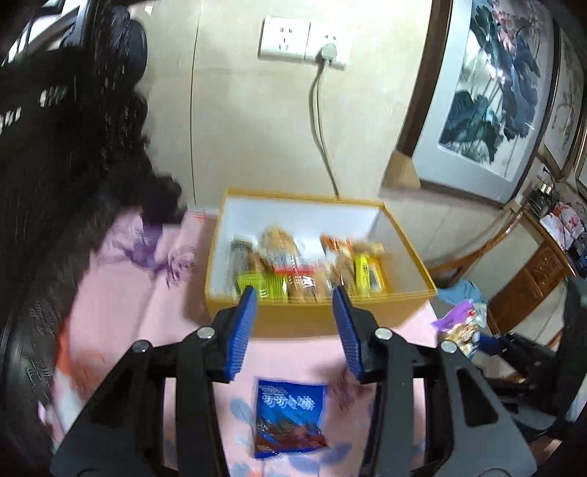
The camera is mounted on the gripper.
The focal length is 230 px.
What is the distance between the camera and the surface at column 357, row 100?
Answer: approx. 40.8cm
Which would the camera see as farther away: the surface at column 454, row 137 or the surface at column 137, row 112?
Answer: the surface at column 454, row 137
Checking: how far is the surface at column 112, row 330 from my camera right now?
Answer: approx. 25.6cm
